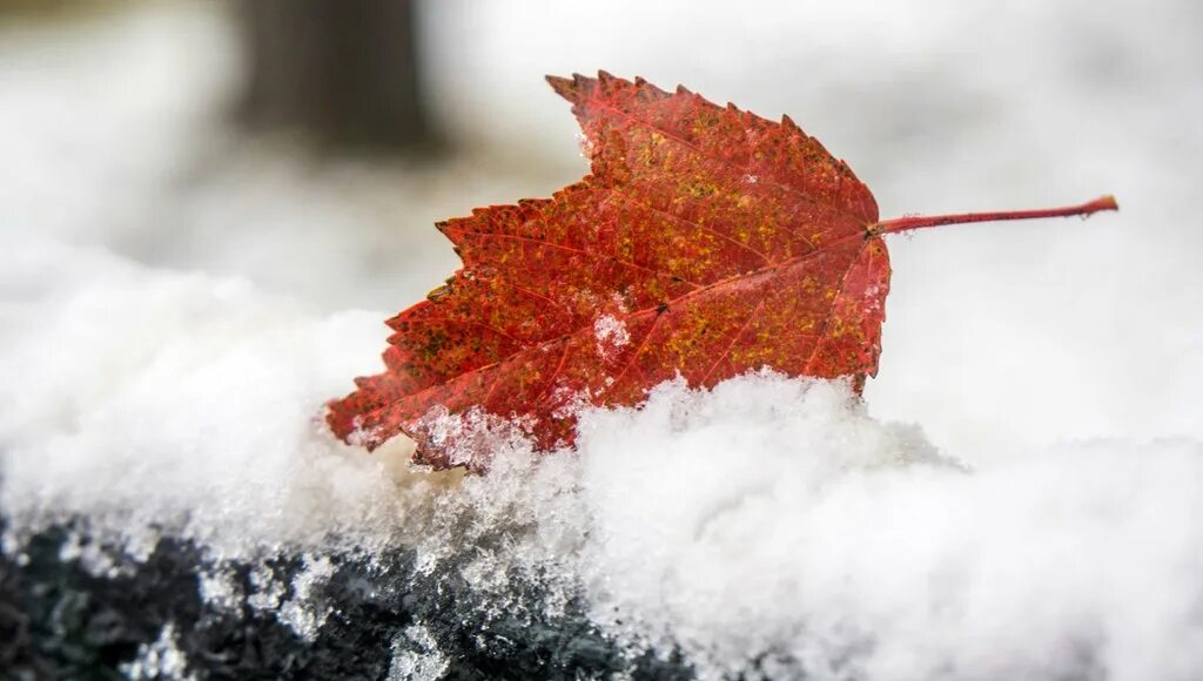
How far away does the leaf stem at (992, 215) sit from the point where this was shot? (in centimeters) The depth is 9.8 cm.
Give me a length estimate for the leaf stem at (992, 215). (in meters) My estimate is 0.025 m.
